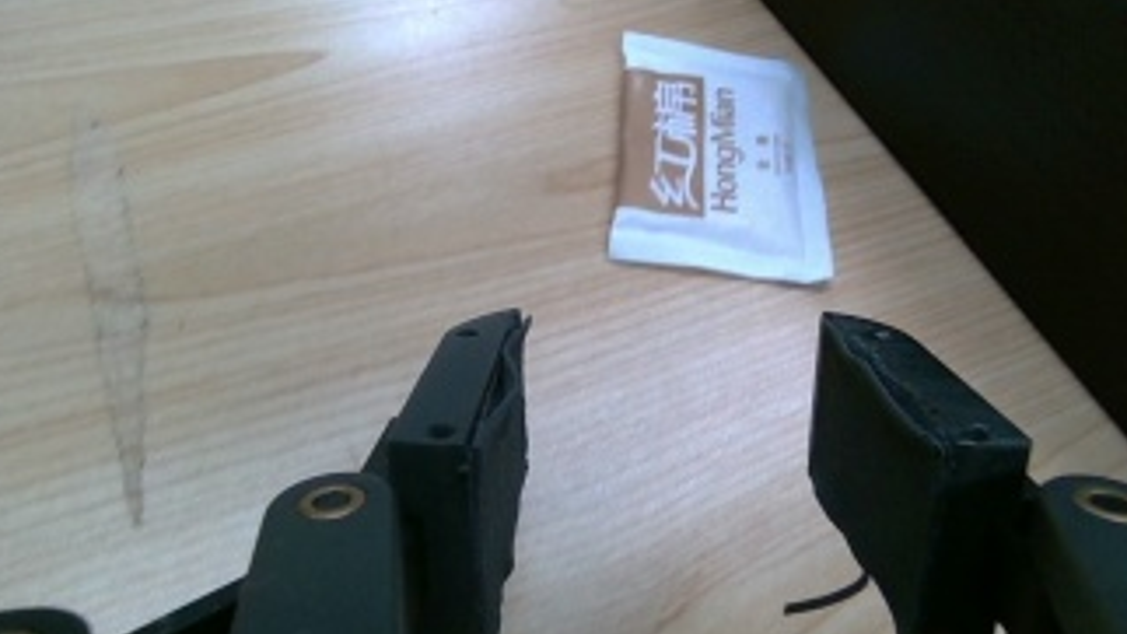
Verify: width of the white sachet near (722, 208) > 8.9 centimetres? Answer yes or no.
Answer: No.
